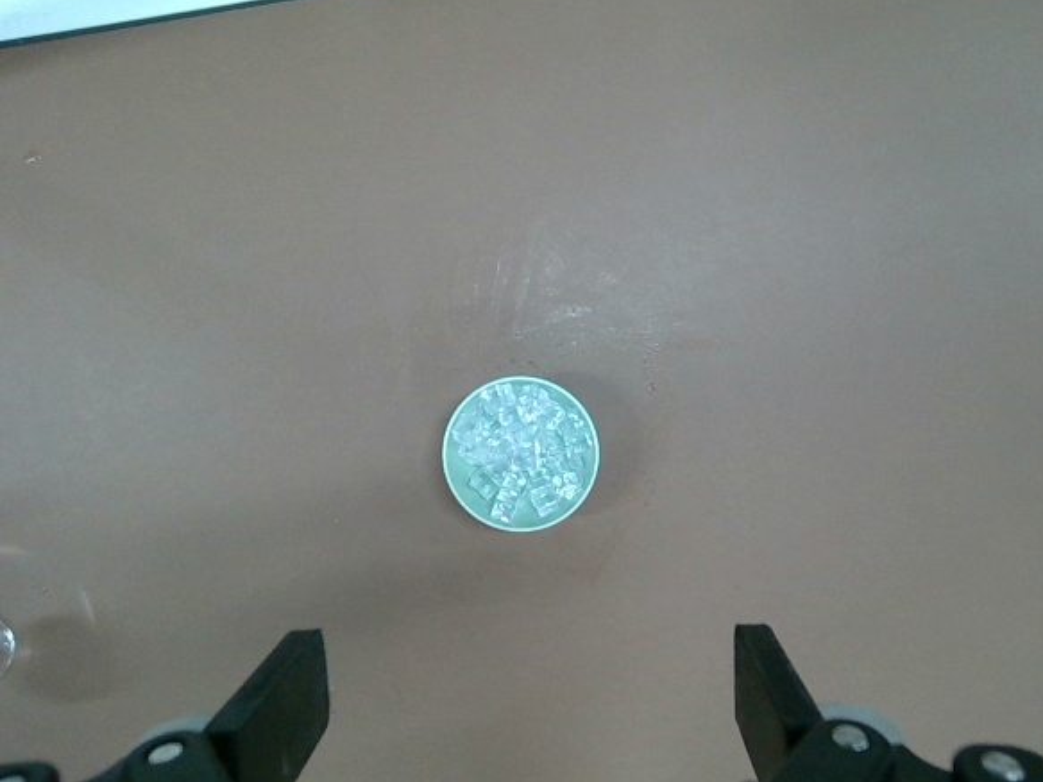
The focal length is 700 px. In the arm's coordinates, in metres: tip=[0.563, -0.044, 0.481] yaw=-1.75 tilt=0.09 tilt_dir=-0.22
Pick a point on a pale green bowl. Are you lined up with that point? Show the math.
Pale green bowl: at (458, 469)
Where the gripper would land: (558, 442)
Gap right in the image ≈ -0.087 m
Gap up in the image ≈ -0.022 m
Image right, in the arm's axes = (cos(yaw), sin(yaw)) = (cos(-1.75), sin(-1.75)) = (-0.178, -0.984)
Image up, in the arm's axes = (-sin(yaw), cos(yaw)) = (0.984, -0.178)
Move = gap right · image right + gap up · image up = -0.087 · (-0.178, -0.984) + (-0.022) · (0.984, -0.178) = (-0.006, 0.090) m
Goal = tip + move = (0.563, -0.044) + (-0.006, 0.090) = (0.557, 0.046) m
Length of the move = √((-0.006)² + 0.090²) = 0.090 m
Lined up (within 0.02 m)? 0.090 ≥ 0.02, so no
